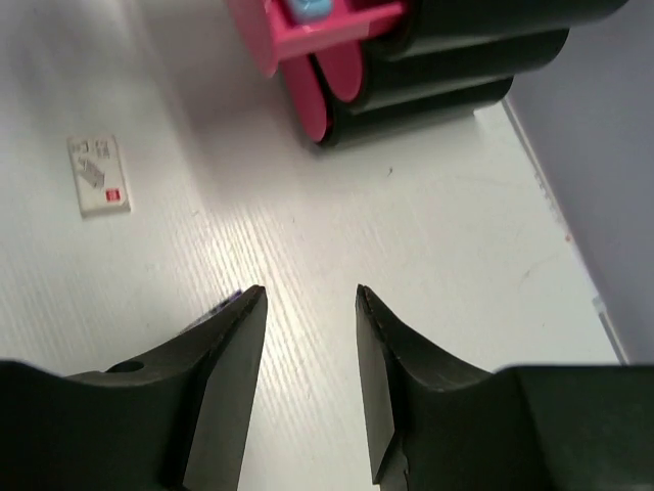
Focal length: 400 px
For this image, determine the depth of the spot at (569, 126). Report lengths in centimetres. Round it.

41 cm

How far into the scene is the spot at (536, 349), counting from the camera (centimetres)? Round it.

38 cm

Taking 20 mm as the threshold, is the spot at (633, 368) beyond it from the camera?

yep

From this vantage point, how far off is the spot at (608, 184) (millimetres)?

398 mm

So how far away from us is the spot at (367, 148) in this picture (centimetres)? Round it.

37 cm

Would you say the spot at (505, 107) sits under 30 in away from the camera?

yep

